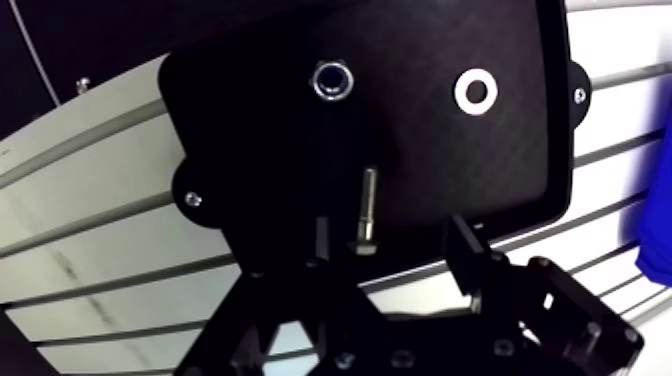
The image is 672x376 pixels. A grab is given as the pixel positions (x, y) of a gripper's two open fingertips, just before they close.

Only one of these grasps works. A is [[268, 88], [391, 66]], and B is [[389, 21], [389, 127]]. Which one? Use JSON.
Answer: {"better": "A", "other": "misses"}

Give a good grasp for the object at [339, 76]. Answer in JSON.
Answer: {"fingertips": [[288, 80], [372, 76]]}

